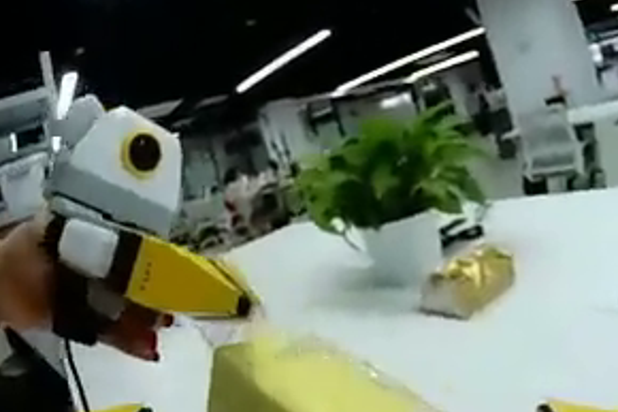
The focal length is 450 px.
> I'd like to know the width of the plant at pixel (399, 169).
7 in
> In the real world, how long is the plant at pixel (399, 169)?
14 in
> Along the viewing direction, how far away is the plant at pixel (399, 169)?
31 in
